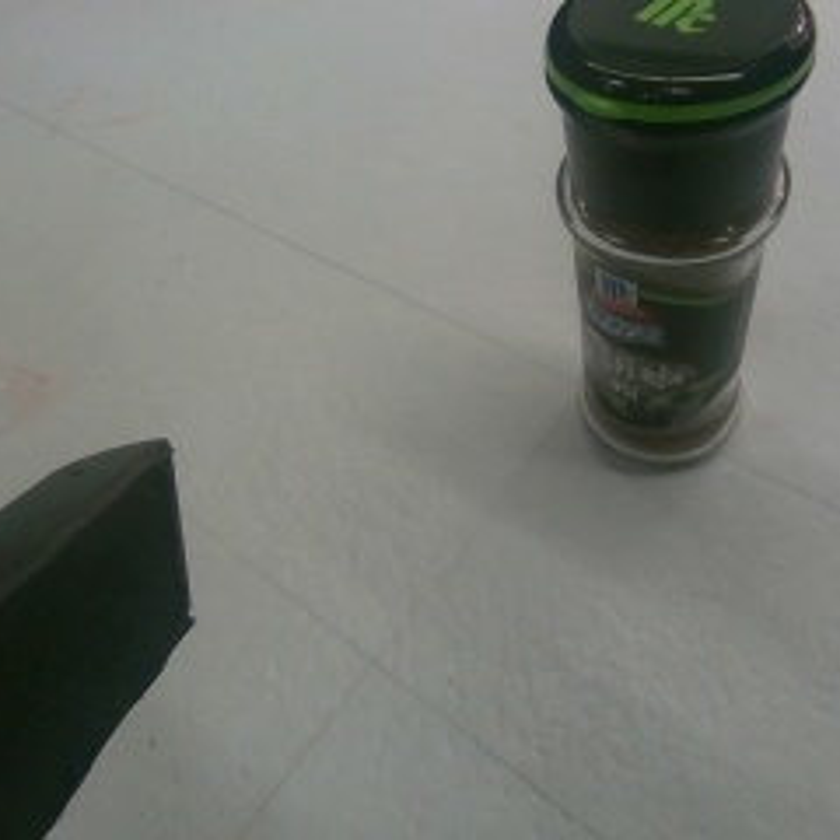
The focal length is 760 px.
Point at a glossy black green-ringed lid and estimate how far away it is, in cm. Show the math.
Position in the image: (666, 61)
Endpoints: (547, 63), (810, 63)
Size in the image = 810 - 547 = 263 px
Actual size ≈ 3.9 cm
Depth = focal length × actual size / size in the image = 760 × 3.9 / 263 = 11.3 cm
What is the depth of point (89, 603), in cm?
7.0
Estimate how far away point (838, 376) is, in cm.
20.3
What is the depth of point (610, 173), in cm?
12.5
